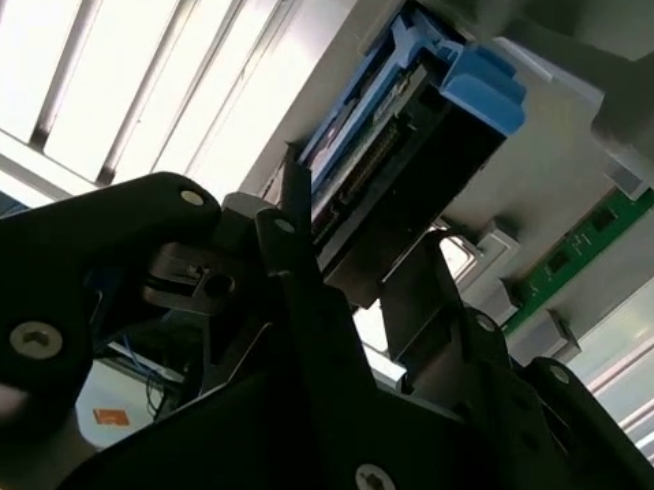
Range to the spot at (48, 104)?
Somewhere near 27.6 centimetres.
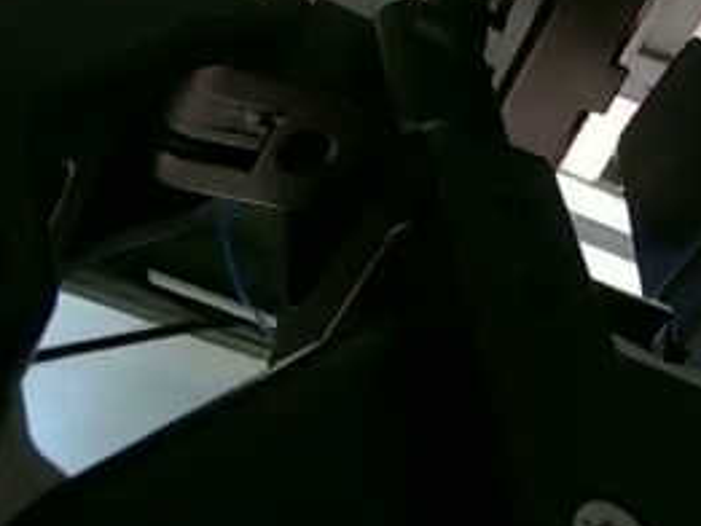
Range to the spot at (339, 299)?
Somewhere near 10.3 centimetres.
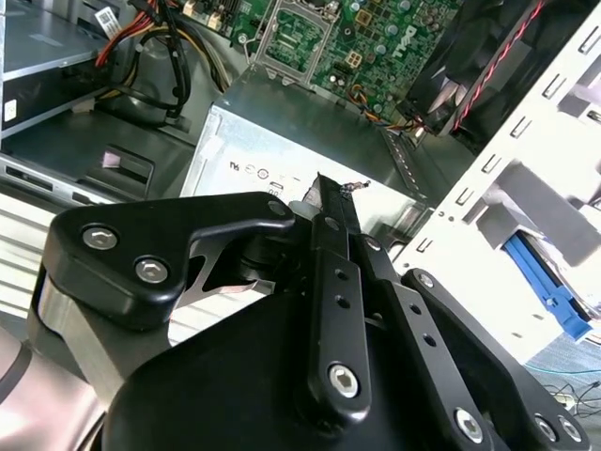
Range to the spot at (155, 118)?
Somewhere near 35.3 centimetres.
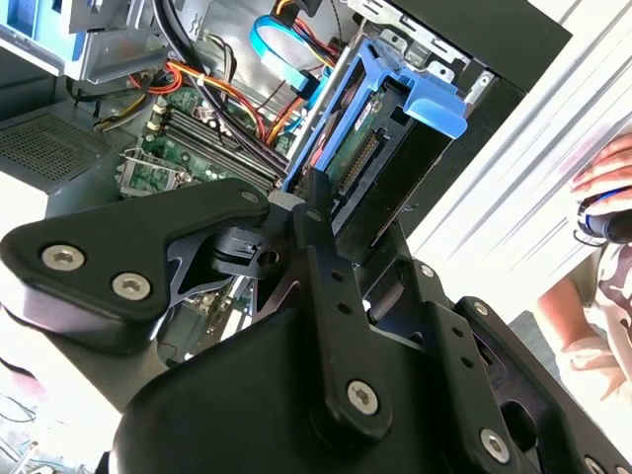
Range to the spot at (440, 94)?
Somewhere near 11.5 centimetres.
